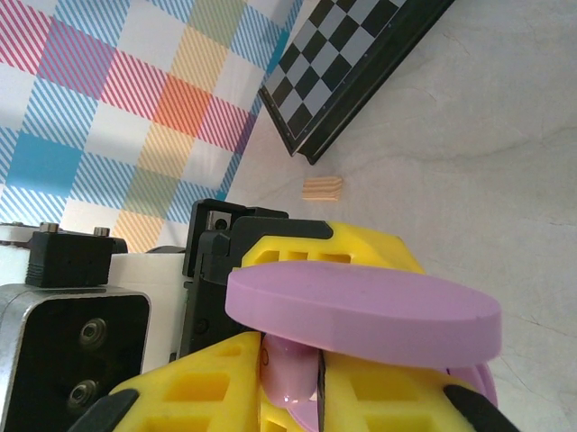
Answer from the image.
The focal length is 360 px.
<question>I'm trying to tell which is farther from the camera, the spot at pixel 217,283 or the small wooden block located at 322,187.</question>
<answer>The small wooden block located at 322,187.</answer>
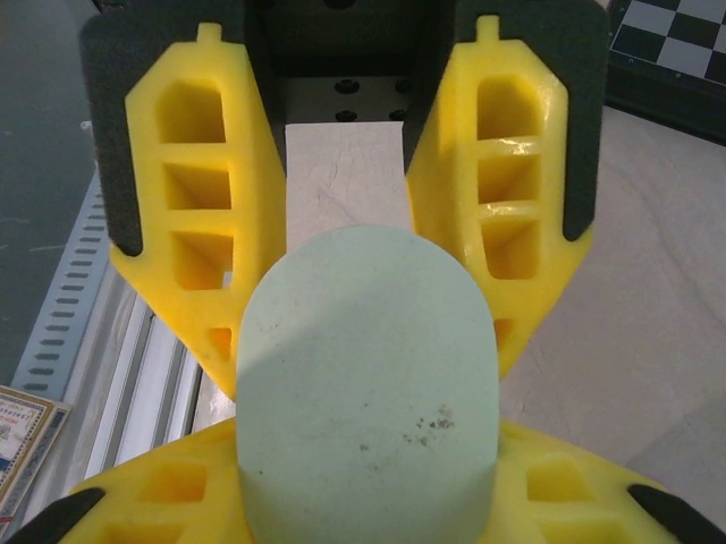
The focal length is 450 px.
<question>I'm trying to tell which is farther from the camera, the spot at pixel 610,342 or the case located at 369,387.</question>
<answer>The spot at pixel 610,342.</answer>
